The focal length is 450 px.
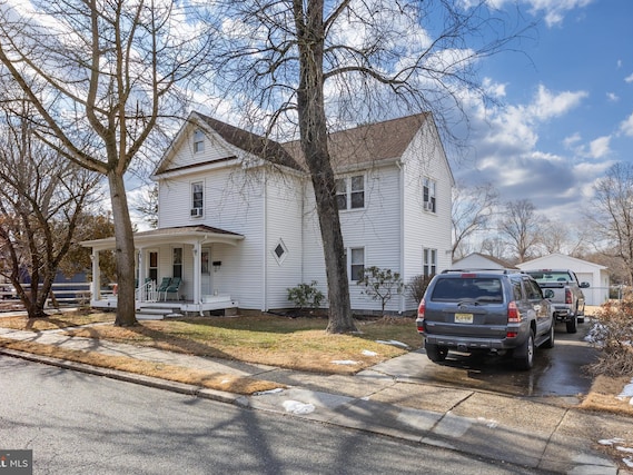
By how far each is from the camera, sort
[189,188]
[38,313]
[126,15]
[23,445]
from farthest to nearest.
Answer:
[189,188] → [38,313] → [126,15] → [23,445]

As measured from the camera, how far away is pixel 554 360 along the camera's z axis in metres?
9.27

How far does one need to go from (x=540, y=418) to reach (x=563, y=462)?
1.25 metres

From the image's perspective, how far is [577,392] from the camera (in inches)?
267

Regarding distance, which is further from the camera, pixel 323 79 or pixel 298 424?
pixel 323 79

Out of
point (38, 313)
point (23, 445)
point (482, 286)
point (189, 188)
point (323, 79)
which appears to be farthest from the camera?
point (189, 188)

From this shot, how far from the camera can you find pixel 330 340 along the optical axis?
10833mm

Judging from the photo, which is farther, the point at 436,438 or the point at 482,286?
the point at 482,286

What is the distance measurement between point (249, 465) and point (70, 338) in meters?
9.49

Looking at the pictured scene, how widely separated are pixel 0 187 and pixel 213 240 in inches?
319

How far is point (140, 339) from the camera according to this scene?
11.2 meters

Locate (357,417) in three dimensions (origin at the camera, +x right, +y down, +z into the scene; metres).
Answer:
(0.51, 2.24, 5.56)

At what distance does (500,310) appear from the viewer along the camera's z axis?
7.65 meters

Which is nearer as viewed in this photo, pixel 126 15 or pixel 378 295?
pixel 126 15

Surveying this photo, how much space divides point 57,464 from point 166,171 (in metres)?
18.4

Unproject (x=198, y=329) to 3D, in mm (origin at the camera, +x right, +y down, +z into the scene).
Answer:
(-3456, 2705, 13071)

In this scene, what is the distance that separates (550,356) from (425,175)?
35.4ft

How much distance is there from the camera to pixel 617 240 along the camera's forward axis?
50700mm

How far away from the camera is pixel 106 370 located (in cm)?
807

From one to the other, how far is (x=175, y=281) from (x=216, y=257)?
6.64ft

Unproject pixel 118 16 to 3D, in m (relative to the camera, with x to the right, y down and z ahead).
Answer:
(-5.45, -6.09, 12.24)

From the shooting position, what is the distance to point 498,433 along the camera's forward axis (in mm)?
5004

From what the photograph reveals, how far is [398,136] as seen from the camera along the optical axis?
61.4 ft
